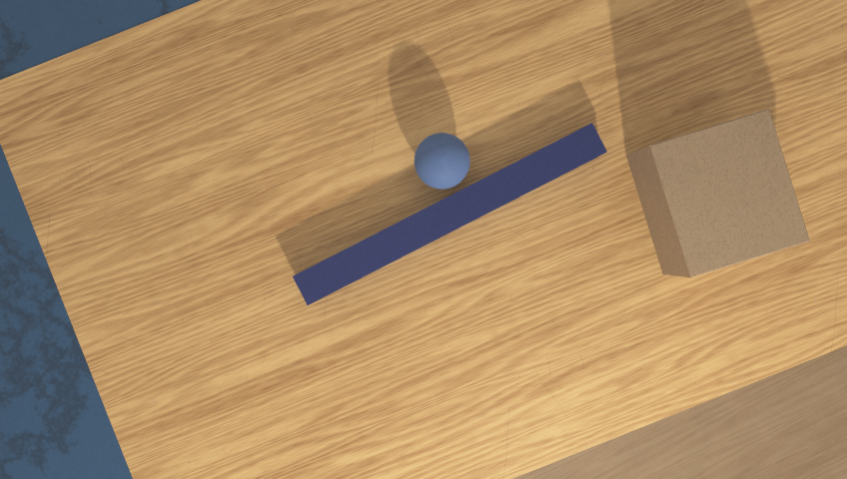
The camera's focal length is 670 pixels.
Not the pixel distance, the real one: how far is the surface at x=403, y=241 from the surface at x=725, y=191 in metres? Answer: 0.237
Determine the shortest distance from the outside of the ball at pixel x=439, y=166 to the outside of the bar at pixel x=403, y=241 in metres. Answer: 0.005
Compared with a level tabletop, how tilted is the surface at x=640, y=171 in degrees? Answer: 90
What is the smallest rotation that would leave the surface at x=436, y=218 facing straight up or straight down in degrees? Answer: 0
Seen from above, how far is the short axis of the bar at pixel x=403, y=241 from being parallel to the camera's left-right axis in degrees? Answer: 64
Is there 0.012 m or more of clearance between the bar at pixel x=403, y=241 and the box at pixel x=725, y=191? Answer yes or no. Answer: Yes.
